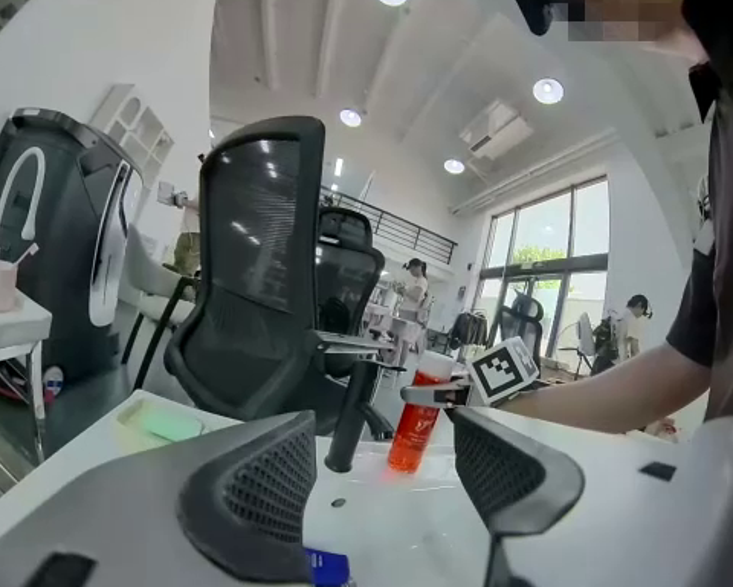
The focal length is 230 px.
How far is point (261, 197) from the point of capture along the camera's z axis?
0.389 m

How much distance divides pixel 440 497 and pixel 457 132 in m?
6.565

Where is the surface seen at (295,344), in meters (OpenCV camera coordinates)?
(-0.126, 0.090, 0.397)

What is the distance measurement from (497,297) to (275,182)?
19.512 ft

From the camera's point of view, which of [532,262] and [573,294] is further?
[532,262]

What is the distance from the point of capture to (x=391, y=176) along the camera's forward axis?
616.2 cm

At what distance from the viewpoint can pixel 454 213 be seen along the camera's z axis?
659.3 centimetres

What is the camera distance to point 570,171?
326.5cm

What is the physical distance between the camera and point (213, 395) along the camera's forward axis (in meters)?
0.395

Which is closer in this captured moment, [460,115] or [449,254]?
[460,115]

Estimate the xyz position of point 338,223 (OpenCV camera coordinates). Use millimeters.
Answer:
(-130, -315, 1025)

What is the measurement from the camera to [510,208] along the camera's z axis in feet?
17.659

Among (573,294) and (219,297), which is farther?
(573,294)

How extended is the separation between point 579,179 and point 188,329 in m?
5.830

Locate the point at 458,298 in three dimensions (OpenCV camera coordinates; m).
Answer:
(2.643, 0.148, 6.296)

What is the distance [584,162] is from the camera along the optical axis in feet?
9.639

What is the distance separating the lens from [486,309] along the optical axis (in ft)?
18.064

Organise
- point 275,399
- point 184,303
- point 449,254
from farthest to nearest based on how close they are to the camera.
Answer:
1. point 449,254
2. point 184,303
3. point 275,399

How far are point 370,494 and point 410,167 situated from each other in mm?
7183

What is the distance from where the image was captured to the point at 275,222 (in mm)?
381

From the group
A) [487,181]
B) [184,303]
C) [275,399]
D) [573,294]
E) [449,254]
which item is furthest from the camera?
[449,254]

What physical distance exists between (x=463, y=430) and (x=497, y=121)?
226.13 inches

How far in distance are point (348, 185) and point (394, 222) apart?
164.7 centimetres
